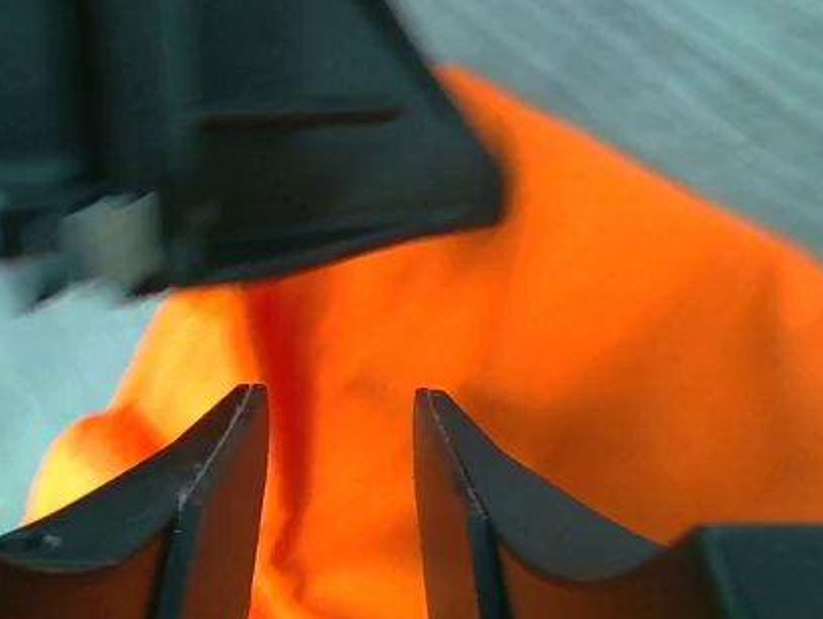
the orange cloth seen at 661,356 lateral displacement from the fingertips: 2 inches right
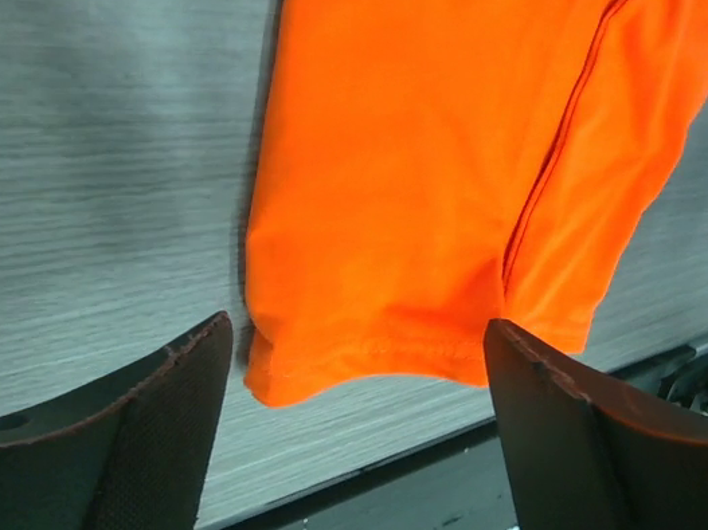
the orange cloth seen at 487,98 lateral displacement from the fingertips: 2 inches right
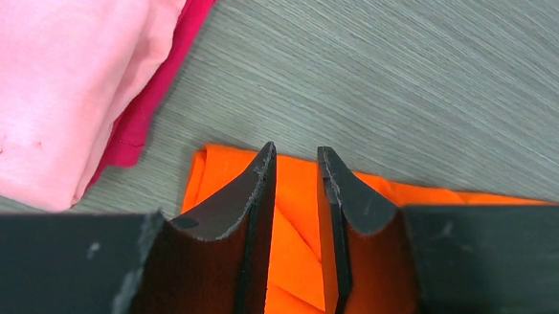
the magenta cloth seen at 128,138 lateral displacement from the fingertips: 4 inches left
